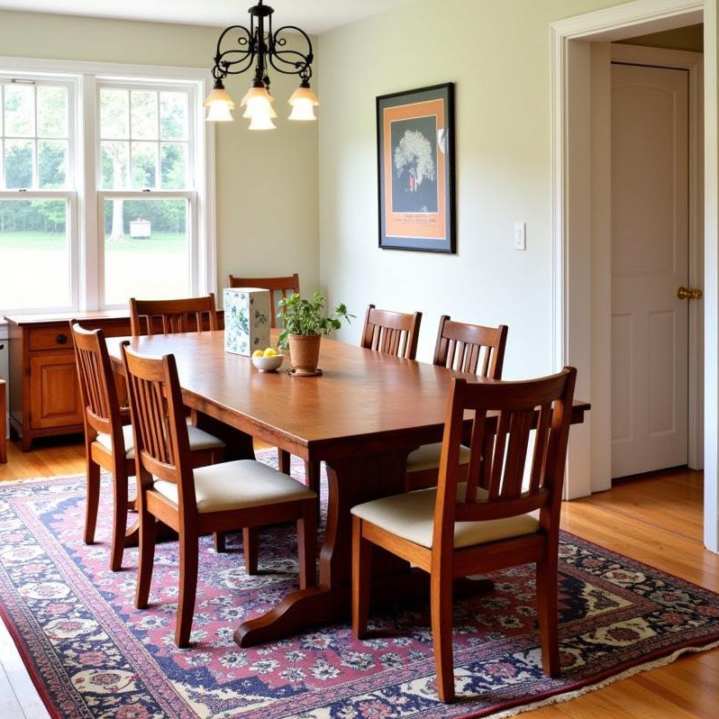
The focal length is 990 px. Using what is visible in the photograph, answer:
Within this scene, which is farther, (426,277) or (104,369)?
(426,277)

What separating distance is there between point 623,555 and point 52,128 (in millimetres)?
4049

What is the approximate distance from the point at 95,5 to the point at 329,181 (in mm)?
1821

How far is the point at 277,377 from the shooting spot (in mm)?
3545

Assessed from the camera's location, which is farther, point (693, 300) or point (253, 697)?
point (693, 300)

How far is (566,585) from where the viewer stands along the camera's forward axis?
3.54m

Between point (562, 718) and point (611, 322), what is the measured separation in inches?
100

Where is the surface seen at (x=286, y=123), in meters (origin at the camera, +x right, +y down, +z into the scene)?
(-0.48, -1.55, 6.41)

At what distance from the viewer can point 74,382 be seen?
218 inches

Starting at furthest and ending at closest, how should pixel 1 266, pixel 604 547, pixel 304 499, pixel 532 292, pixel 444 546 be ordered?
pixel 1 266
pixel 532 292
pixel 604 547
pixel 304 499
pixel 444 546

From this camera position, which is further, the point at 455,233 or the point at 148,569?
the point at 455,233

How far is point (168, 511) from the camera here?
3060 millimetres

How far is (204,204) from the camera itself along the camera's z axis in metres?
6.21

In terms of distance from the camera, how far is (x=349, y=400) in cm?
313

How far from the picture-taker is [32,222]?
5.82 m

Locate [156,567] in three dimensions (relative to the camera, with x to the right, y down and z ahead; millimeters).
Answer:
(-767, 783, 3718)

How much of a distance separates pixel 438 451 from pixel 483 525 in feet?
3.15

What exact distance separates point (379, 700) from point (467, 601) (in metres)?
0.79

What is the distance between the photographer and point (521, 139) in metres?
4.69

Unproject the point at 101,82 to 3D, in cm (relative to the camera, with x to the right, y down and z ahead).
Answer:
(-157, -168, 589)

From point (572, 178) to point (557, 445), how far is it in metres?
2.10

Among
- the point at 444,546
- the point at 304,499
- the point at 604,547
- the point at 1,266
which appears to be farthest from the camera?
the point at 1,266

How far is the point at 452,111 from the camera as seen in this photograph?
5.13 m
